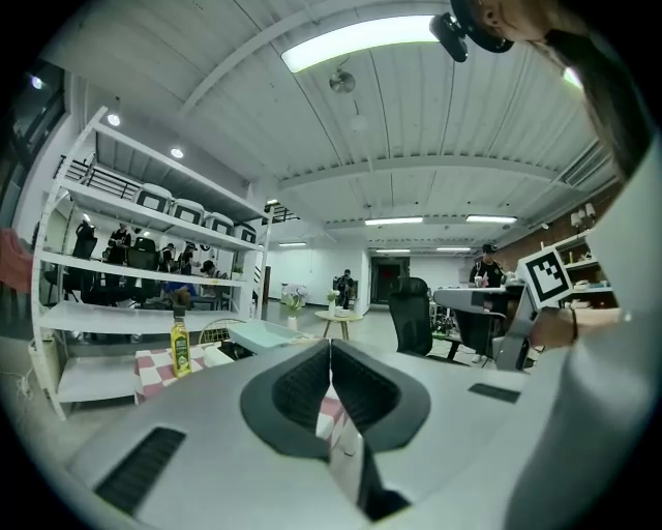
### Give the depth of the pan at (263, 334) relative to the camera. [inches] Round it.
20 inches

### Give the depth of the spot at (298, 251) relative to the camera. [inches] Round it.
223 inches

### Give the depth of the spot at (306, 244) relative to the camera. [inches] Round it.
220 inches

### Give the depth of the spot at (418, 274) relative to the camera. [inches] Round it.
203 inches

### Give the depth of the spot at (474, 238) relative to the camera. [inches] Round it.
169 inches

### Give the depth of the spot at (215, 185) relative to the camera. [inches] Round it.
45 inches

